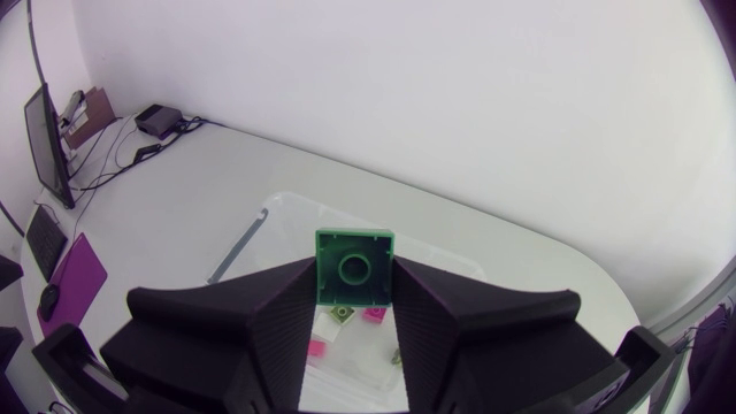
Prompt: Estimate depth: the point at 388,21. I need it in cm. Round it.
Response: 38 cm

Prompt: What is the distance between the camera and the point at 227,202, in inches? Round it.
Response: 21 in

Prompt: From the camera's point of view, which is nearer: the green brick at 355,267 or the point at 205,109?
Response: The green brick at 355,267

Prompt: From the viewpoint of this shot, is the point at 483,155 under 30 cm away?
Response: No

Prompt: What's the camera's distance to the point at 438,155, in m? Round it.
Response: 0.53 m

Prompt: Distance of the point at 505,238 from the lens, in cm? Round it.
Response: 51 cm

